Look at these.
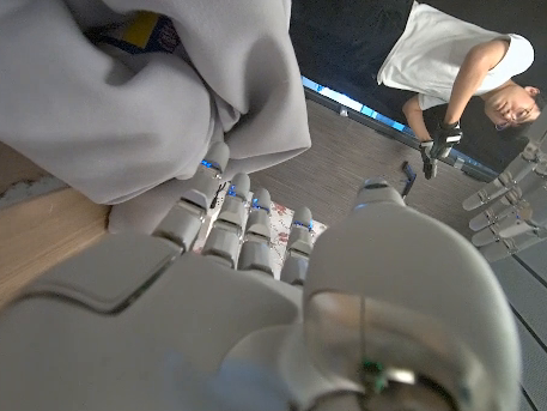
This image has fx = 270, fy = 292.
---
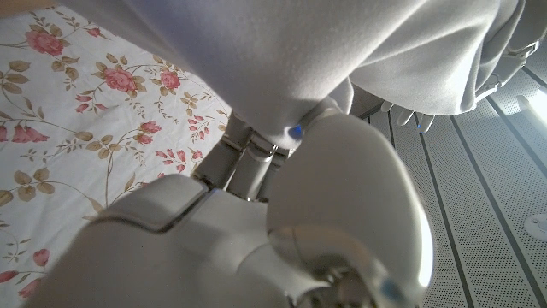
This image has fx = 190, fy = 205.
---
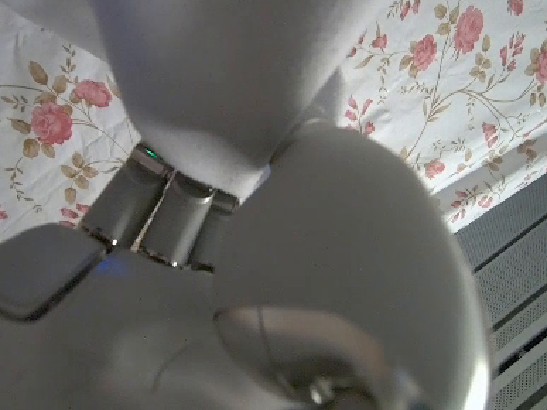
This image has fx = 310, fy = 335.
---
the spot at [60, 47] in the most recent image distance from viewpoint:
0.3 meters
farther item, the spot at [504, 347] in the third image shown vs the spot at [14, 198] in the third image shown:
the spot at [504, 347] in the third image shown
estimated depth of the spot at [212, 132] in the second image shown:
0.5 meters
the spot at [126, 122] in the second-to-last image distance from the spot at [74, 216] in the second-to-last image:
0.2 meters
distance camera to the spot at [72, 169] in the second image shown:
0.3 meters
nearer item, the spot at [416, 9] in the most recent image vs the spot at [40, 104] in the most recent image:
the spot at [40, 104] in the most recent image
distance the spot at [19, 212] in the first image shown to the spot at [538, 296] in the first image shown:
2.0 meters
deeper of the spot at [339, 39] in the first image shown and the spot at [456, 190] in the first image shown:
the spot at [456, 190] in the first image shown
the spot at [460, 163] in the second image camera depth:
1.1 meters
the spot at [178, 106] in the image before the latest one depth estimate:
0.5 meters
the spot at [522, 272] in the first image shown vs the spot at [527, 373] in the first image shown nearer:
the spot at [527, 373] in the first image shown
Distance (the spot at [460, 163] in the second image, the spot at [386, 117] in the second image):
0.8 meters
